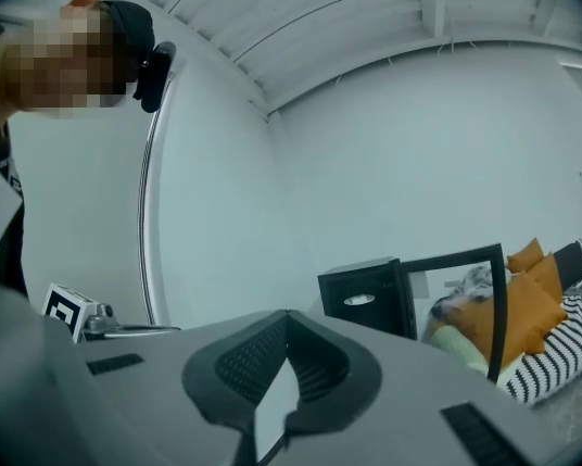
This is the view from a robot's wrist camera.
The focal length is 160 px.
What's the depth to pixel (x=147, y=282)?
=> 48.7 centimeters
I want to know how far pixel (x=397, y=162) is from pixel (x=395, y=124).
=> 34.2 centimeters
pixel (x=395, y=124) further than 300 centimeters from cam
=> No
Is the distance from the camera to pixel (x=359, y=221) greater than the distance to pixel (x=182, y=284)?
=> Yes
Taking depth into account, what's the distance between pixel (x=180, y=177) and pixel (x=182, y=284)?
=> 49.3 centimeters
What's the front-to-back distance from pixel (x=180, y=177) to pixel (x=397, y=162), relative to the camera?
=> 34.4 centimeters
